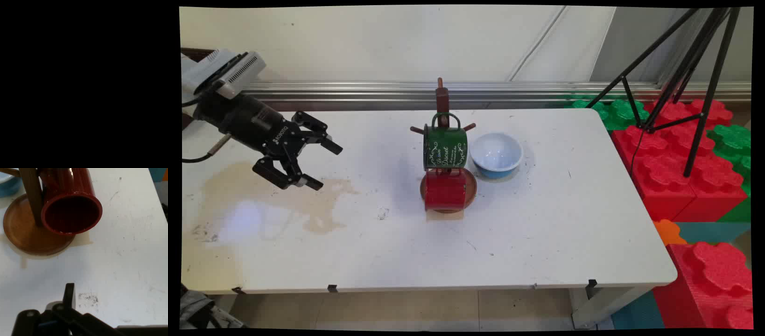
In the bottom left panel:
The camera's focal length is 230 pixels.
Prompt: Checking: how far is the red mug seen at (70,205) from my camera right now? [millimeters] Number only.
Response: 442

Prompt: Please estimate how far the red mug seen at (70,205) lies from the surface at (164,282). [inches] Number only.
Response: 8.9

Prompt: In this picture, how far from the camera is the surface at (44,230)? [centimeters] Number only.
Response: 44.5

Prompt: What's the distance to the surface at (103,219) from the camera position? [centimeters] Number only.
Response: 47.1

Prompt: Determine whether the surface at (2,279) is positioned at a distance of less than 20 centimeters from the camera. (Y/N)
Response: N

